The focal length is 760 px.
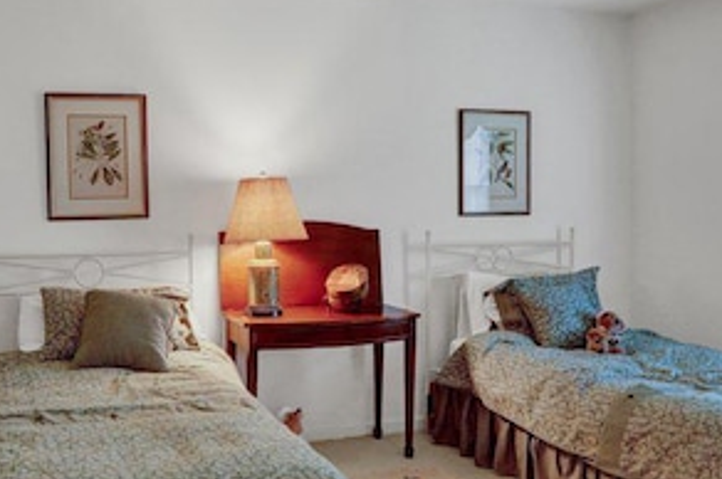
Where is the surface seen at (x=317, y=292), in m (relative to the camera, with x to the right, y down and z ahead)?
(-0.26, 0.29, 4.25)

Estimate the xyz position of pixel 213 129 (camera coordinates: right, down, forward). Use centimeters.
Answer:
(-80, -59, 401)

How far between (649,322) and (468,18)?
7.42 feet

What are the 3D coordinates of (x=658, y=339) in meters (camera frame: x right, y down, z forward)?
(1.59, 0.54, 4.35)

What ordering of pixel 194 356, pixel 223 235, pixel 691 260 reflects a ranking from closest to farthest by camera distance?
pixel 194 356, pixel 223 235, pixel 691 260

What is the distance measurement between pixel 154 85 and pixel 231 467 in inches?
93.8

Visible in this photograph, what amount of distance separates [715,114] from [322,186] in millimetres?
2304

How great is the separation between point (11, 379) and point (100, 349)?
370 millimetres

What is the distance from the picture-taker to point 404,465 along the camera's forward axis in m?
3.98

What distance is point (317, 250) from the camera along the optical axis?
14.0ft

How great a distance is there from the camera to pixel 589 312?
423 centimetres

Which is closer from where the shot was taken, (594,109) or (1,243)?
(1,243)

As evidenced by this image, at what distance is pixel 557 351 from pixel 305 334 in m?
1.27

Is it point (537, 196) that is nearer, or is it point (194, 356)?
point (194, 356)

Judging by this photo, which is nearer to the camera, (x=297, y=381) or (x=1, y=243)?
(x=1, y=243)

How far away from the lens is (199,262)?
399 centimetres

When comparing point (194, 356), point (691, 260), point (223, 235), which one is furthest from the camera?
point (691, 260)

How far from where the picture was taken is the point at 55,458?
2115 mm

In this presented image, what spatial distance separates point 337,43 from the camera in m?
4.32

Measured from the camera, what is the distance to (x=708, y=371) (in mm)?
3637

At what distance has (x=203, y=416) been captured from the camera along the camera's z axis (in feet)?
8.44

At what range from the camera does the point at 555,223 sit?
500 cm

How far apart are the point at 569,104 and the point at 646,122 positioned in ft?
1.69
